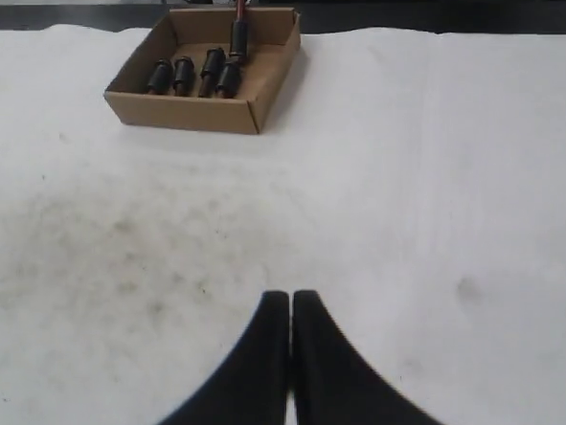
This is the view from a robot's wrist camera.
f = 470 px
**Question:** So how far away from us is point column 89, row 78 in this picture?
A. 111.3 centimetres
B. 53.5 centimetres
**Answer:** B. 53.5 centimetres

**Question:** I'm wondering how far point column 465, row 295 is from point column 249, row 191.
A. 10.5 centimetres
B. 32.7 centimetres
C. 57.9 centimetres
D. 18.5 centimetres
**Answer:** D. 18.5 centimetres

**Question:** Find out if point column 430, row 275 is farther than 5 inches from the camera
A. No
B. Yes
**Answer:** B. Yes

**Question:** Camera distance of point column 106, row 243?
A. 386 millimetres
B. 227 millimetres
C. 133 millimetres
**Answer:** A. 386 millimetres

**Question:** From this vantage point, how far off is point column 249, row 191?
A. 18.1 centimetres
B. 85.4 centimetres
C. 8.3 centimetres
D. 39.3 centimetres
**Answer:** D. 39.3 centimetres

